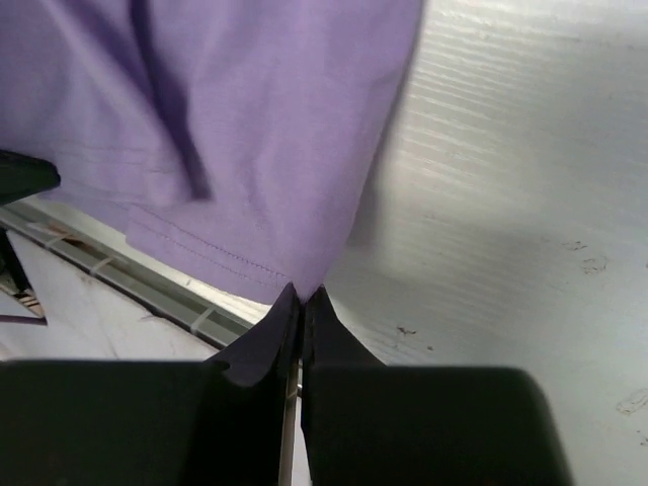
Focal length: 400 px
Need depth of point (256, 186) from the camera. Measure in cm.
14.6 centimeters

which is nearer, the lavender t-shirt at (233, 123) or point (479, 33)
point (479, 33)

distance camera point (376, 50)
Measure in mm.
111 millimeters

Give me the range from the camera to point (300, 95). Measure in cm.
12.5 centimeters

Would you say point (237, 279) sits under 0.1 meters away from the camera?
no

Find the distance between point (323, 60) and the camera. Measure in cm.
11.7 centimeters

